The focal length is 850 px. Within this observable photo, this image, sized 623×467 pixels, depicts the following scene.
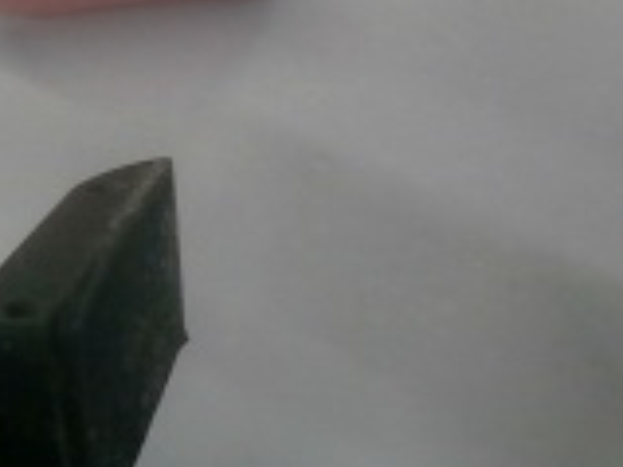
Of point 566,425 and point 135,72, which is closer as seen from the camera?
point 566,425

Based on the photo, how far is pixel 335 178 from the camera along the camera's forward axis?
0.127 metres

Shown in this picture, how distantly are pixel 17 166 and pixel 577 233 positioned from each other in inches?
3.32

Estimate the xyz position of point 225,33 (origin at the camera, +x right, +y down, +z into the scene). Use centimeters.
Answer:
(-1.4, -3.2, 13.5)

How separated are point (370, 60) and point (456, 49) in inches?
0.54

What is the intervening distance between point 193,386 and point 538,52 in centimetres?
7.1

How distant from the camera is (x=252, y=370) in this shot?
0.120 meters

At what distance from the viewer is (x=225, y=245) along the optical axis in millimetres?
126

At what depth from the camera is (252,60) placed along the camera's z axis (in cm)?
13.4

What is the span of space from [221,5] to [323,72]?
0.021 metres

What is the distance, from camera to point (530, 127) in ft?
0.411

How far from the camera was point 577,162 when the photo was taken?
0.123m

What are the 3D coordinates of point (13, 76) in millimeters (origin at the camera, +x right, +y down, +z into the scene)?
(-47, -25, 137)

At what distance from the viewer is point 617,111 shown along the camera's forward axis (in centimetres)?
12.4

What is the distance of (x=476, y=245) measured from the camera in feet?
0.399

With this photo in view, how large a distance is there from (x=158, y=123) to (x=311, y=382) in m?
0.046

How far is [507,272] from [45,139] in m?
0.073

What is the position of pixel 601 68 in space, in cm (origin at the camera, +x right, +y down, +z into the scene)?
(4.5, -2.5, 12.7)

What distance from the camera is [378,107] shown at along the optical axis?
129 millimetres
